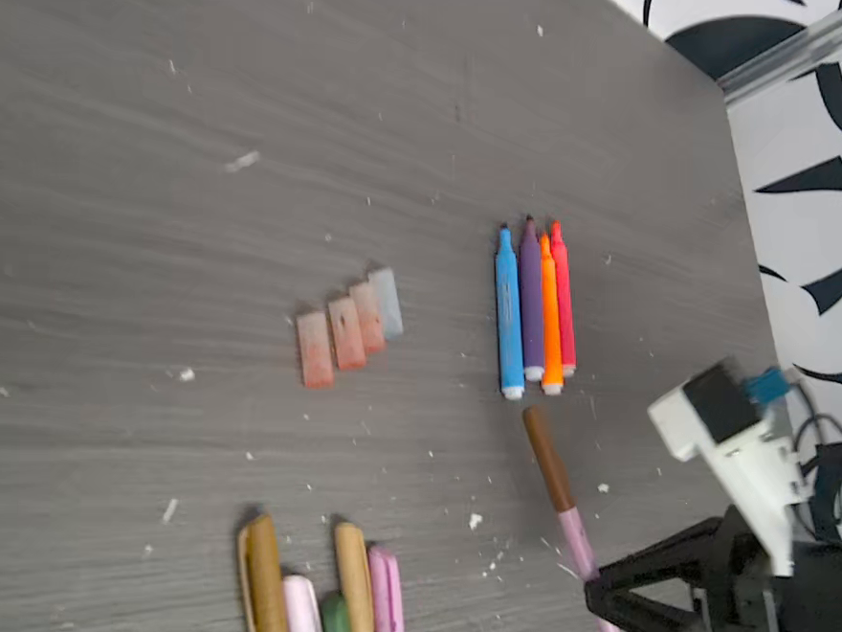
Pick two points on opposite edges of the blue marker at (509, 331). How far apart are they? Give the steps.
Physical size ≈ 12.0 cm
Opposite edges: (503, 226), (513, 398)
Apparent size = √((513 - 503)² + (398 - 226)²) = 172 px
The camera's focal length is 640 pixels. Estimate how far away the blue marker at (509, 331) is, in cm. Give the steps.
Distance = focal length · physical size / apparent size = 640 · 12.0 / 172 = 44.7 cm
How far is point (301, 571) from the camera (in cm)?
31.8
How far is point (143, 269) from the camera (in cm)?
30.4
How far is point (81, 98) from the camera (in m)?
0.307
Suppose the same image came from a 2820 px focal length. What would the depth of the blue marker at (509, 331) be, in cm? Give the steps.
Distance = focal length · physical size / apparent size = 2820 · 12.0 / 172 = 196.7 cm
